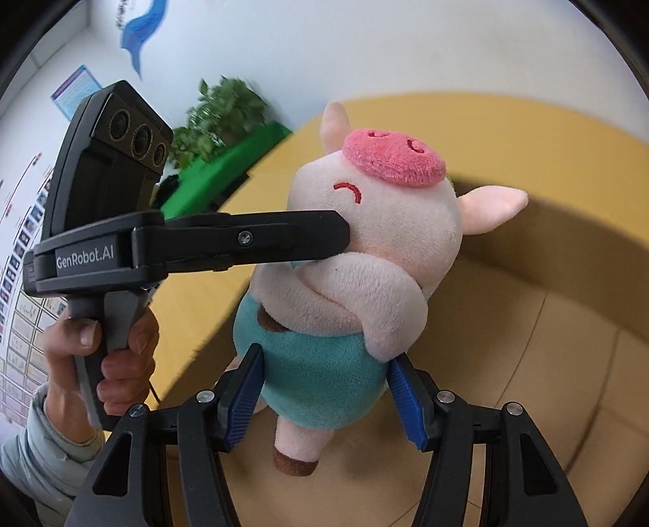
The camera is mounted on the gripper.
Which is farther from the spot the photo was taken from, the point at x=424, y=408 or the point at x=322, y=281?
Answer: The point at x=322, y=281 is more distant.
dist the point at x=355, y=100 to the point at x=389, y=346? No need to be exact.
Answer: 0.73 m or so.
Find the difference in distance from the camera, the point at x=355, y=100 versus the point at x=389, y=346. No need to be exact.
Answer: 0.48 m.
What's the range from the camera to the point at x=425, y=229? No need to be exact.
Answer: Maybe 0.10 m.
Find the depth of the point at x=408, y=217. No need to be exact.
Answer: 0.10 m from the camera.
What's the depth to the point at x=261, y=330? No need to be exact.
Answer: I'd say 0.11 m.
